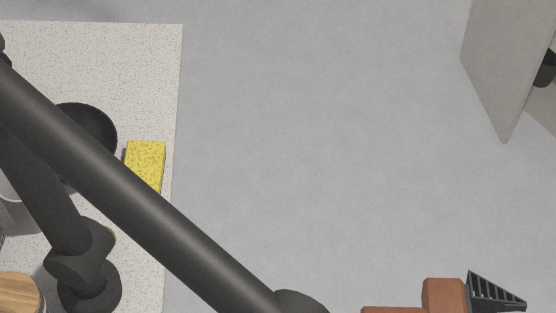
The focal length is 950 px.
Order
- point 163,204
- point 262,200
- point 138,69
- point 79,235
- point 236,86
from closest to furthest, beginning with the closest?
point 163,204 < point 79,235 < point 138,69 < point 262,200 < point 236,86

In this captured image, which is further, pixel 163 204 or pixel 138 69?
pixel 138 69

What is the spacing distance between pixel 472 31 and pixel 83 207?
146.1 cm

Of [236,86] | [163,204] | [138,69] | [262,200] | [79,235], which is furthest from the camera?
[236,86]

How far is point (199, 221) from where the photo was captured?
2.36 meters

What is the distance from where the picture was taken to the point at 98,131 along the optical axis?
1454 millimetres

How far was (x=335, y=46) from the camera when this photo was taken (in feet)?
8.81

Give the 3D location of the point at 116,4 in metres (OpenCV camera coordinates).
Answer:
(-0.464, -0.436, 2.739)

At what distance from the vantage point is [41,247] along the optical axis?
1.36 meters

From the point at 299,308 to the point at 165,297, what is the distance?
138.3cm

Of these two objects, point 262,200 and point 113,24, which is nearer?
point 113,24

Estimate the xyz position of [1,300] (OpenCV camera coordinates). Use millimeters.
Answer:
(-342, 179, 1182)

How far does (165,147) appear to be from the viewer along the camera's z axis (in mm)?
1437

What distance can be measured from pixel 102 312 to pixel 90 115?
1.059 feet

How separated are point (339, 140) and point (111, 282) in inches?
50.78

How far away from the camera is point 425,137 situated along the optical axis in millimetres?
2525

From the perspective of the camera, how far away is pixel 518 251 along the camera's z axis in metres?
2.35

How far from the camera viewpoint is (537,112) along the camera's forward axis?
2.58 metres

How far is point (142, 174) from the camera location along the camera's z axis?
139.8 cm

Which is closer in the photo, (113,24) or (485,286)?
(485,286)

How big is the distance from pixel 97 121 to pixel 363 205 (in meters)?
1.08

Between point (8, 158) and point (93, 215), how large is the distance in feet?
1.22

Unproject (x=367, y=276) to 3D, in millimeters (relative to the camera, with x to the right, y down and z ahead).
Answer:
(214, 288, 2296)
